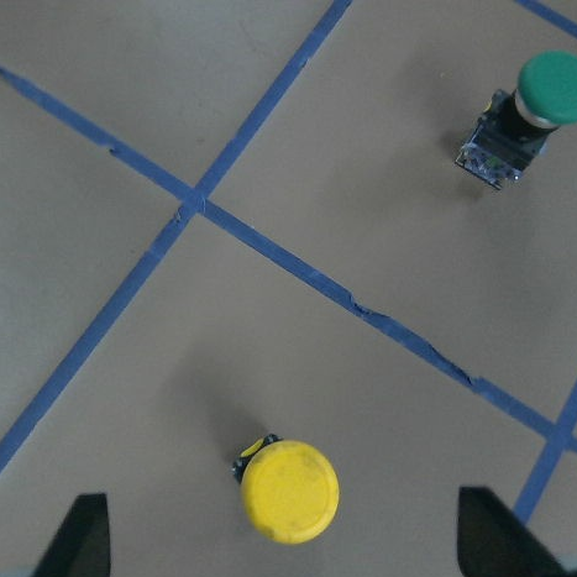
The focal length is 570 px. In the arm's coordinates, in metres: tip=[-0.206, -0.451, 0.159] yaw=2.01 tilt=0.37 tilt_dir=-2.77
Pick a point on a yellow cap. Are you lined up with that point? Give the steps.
Yellow cap: at (290, 484)
Spot straight below the gripper: (262, 485)
Gap right in the picture ≈ 0.011 m
Gap up in the picture ≈ 0.000 m
Picture right, in the arm's axes = (cos(yaw), sin(yaw)) = (cos(2.01), sin(2.01)) = (-0.425, 0.905)
Picture up, in the arm's axes = (-sin(yaw), cos(yaw)) = (-0.905, -0.425)
Move = gap right × picture right + gap up × picture up = 0.011 × (-0.425, 0.905) + 0.000 × (-0.905, -0.425) = (-0.005, 0.010) m
Target = tip + move = (-0.206, -0.451) + (-0.005, 0.010) = (-0.211, -0.441) m
Length of the move = √((-0.005)² + 0.010²) = 0.011 m
Lined up (within 0.02 m)? 0.011 < 0.02, so yes
